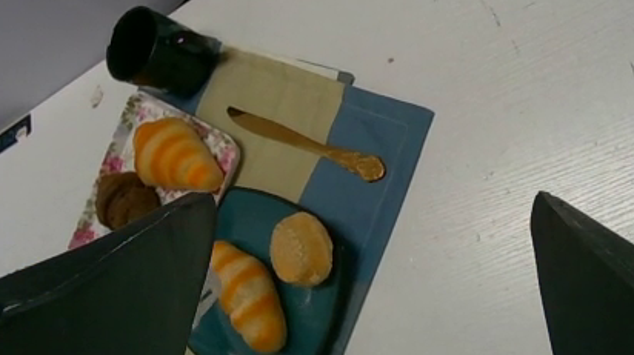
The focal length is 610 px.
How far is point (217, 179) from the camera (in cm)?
65.7
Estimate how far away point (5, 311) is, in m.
0.076
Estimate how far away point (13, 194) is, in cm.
89.0
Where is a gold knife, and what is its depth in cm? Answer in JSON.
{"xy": [368, 165], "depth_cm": 58.2}
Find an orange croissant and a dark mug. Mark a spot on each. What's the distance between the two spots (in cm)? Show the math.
Orange croissant: at (173, 157), depth ≈ 66.3 cm
Dark mug: at (156, 53), depth ≈ 65.7 cm
Difference in the image plane ≈ 11.6 cm
Depth difference = 66.3 - 65.7 = 0.6 cm
Total distance = sqrt(difference in the image plane^2 + depth difference^2) = sqrt(11.6^2 + 0.6^2) = 11.6 cm
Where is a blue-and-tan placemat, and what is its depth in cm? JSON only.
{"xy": [333, 111], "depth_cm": 61.8}
